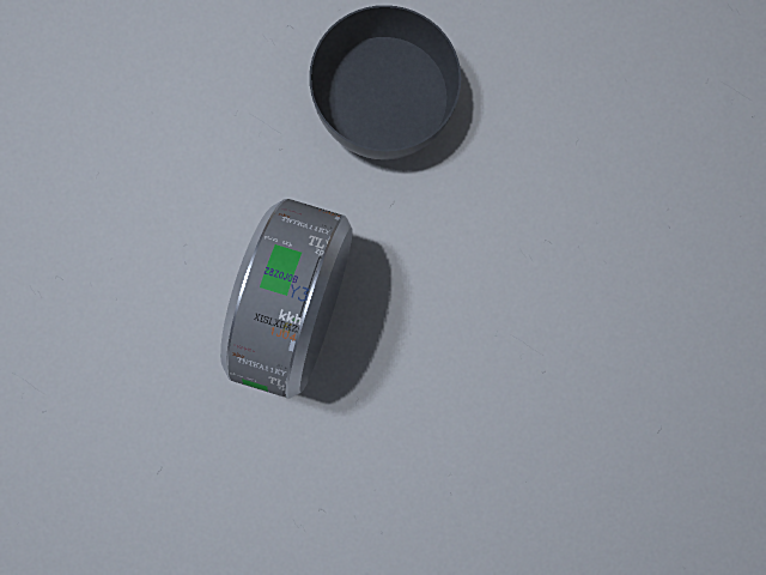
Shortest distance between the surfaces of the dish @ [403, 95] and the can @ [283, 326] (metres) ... 0.038 m
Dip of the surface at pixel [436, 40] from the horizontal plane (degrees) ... 85°
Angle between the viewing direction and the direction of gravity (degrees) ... 6°
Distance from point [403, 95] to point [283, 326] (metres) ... 0.154 m
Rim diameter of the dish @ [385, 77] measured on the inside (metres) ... 0.071 m
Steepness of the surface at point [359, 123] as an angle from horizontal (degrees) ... 0°
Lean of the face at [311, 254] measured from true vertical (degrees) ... 66°
